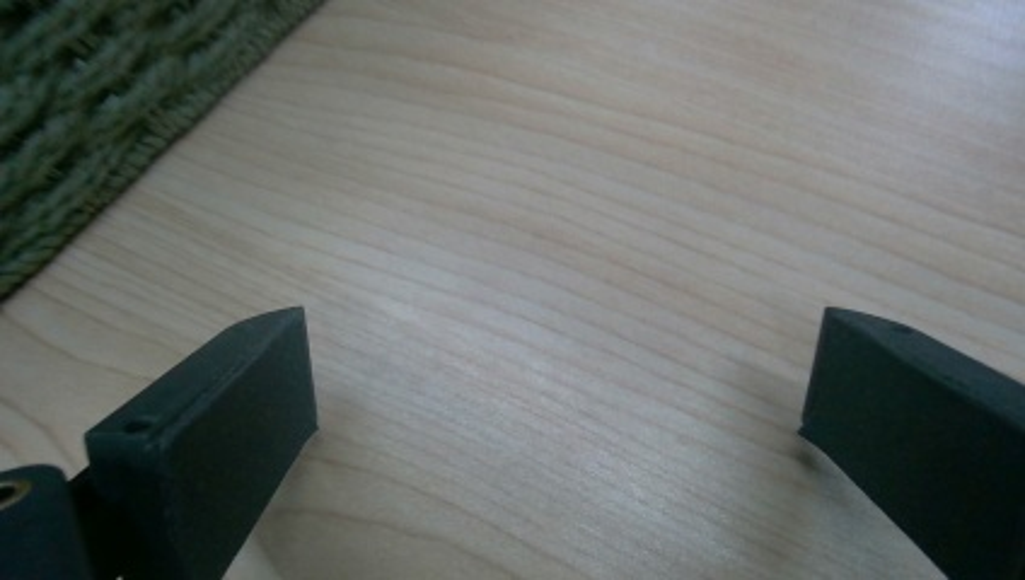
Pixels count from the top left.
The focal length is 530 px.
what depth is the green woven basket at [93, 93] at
108 mm
